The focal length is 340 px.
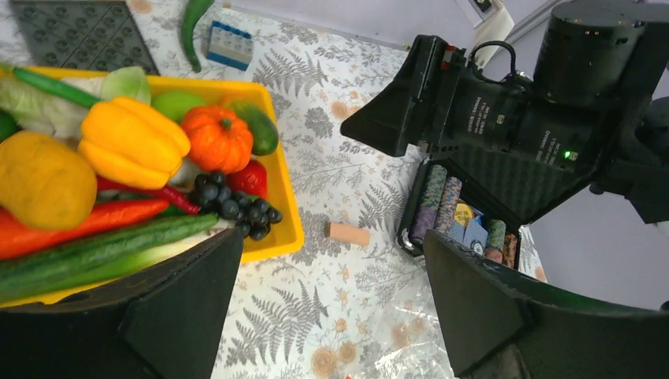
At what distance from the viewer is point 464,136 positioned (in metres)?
0.301

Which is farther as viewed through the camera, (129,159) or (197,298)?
(129,159)

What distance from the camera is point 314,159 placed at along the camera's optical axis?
0.577m

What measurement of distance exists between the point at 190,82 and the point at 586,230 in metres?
0.862

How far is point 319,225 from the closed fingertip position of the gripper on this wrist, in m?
0.395

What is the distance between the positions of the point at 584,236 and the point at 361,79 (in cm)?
62.1

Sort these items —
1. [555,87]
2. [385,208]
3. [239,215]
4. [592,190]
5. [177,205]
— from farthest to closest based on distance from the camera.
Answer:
[385,208] → [239,215] → [177,205] → [592,190] → [555,87]

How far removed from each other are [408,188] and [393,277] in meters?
0.183

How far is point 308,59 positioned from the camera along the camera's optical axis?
0.639 meters

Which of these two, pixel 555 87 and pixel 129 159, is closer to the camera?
pixel 555 87

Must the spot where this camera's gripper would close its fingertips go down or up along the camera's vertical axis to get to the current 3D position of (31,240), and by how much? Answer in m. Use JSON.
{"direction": "down", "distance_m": 0.021}

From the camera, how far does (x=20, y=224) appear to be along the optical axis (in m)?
0.282

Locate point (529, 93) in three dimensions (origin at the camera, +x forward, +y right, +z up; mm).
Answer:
(267, 153, 79)

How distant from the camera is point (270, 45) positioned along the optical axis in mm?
603

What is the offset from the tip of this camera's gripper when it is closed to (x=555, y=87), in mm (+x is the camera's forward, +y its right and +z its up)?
(82, 154, 92)

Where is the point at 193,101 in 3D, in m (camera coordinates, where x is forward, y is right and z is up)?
(0.415, -0.175, 0.113)

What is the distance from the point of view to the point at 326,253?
53.3 centimetres

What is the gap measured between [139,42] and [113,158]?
0.264 meters

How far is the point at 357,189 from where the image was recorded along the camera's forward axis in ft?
1.985

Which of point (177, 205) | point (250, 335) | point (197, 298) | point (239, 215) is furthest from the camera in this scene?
point (250, 335)

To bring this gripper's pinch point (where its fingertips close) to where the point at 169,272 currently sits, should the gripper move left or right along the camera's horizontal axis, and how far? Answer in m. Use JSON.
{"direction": "left", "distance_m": 0.044}

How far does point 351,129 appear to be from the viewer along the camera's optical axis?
0.334 m

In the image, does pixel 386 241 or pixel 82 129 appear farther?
pixel 386 241

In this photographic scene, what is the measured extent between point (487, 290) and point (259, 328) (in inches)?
16.39

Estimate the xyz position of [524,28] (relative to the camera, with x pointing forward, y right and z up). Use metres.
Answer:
(0.845, 0.473, 0.415)

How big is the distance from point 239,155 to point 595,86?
1.047 feet

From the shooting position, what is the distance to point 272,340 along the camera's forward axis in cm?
45.1
